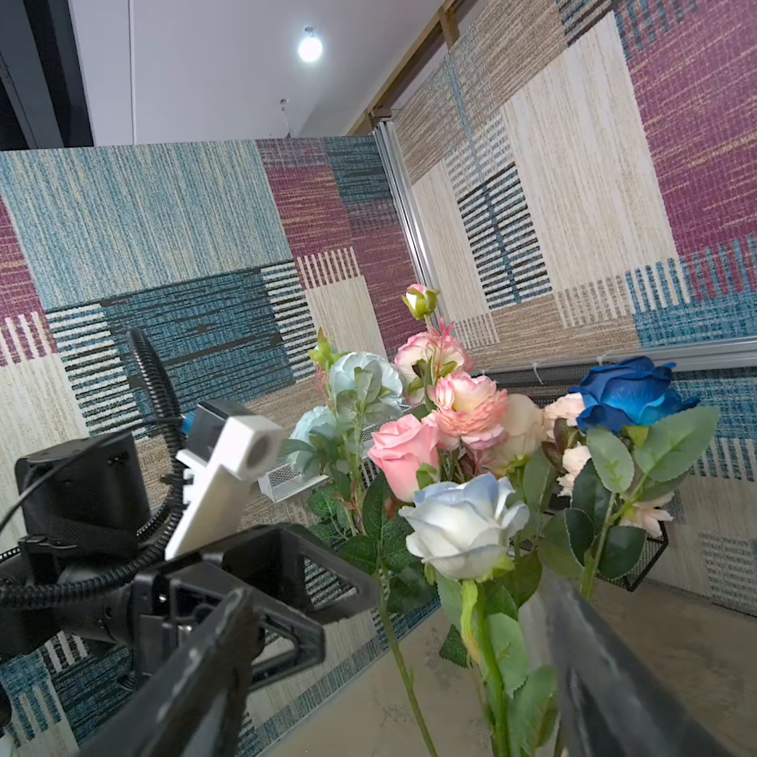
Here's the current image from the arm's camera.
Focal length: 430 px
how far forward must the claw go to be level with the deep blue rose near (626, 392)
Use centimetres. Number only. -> 17.6
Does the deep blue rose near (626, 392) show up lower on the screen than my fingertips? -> no
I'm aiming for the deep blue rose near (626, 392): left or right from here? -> right
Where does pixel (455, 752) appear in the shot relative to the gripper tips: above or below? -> below
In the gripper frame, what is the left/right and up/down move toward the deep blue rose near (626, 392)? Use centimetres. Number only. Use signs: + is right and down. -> 14.7, 4.6
